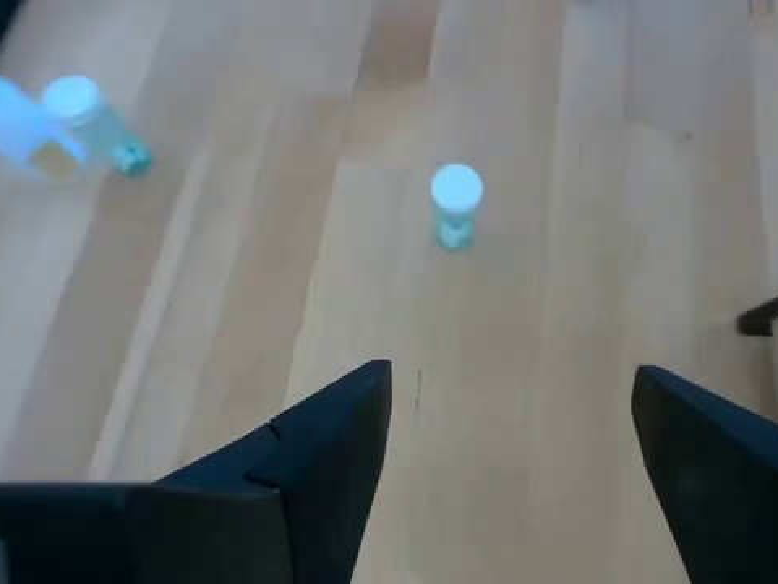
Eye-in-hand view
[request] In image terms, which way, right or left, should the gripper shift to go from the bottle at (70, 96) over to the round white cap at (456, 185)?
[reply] Right.
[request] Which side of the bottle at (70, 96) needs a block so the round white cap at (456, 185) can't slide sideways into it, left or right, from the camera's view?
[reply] Right.
